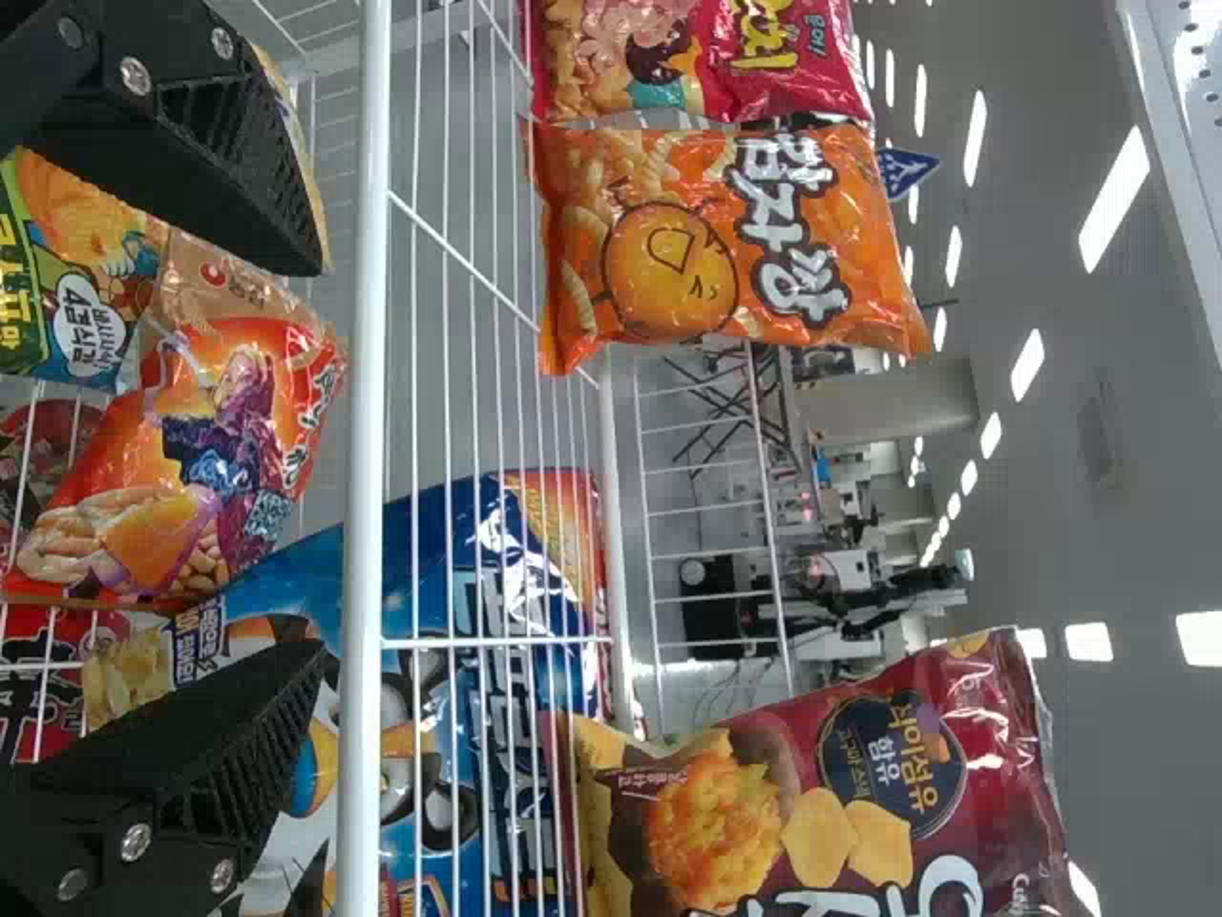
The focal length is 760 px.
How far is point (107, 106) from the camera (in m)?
0.103
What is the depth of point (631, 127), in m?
0.464
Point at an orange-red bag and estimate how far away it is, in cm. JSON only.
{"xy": [680, 234], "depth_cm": 41.3}
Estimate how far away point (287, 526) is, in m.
0.514
